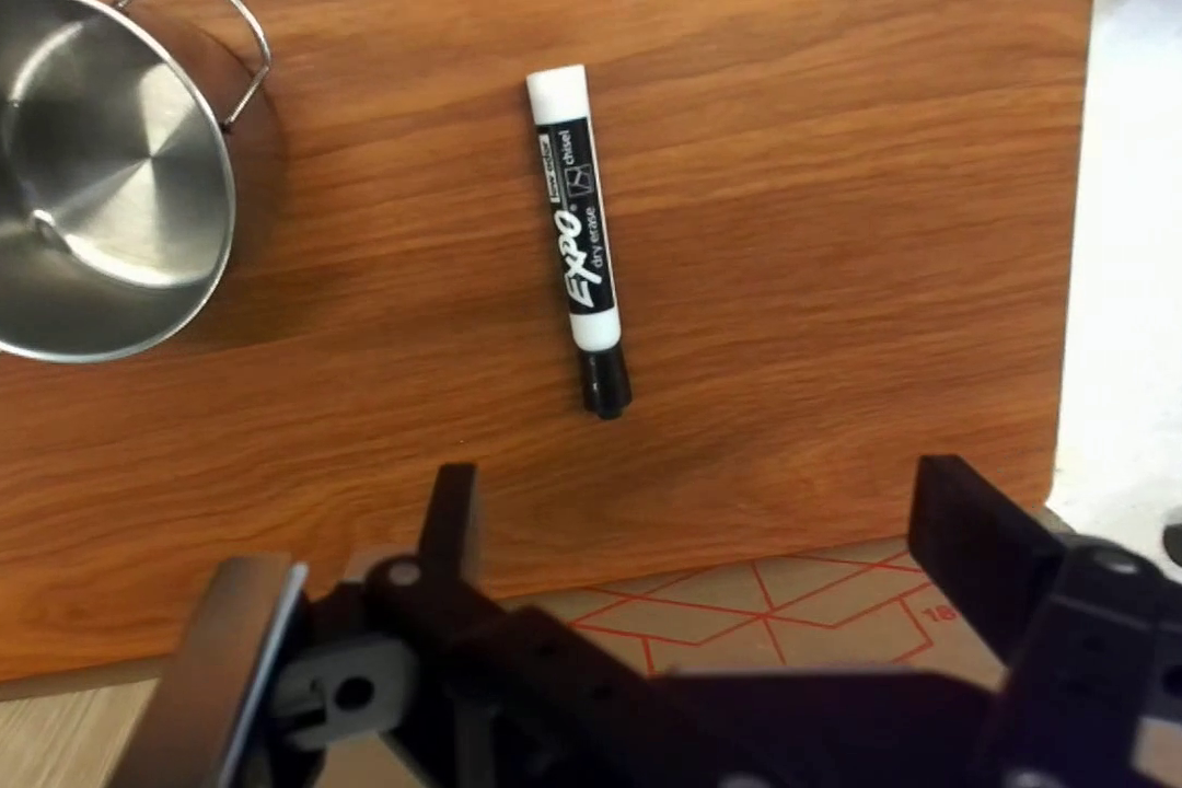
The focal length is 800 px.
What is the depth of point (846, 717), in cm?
8.5
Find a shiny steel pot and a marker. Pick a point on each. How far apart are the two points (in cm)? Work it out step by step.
Shiny steel pot: pixel (56, 184), depth ~ 26.3 cm
Marker: pixel (556, 85), depth ~ 24.5 cm
Difference in the image plane ~ 16.6 cm
Depth difference = 26.3 - 24.5 = 1.8 cm
Distance = sqrt(difference in the image plane**2 + depth difference**2) = sqrt(16.6**2 + 1.8**2) = 16.7 cm
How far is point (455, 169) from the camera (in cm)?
26.9
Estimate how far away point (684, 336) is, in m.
0.29
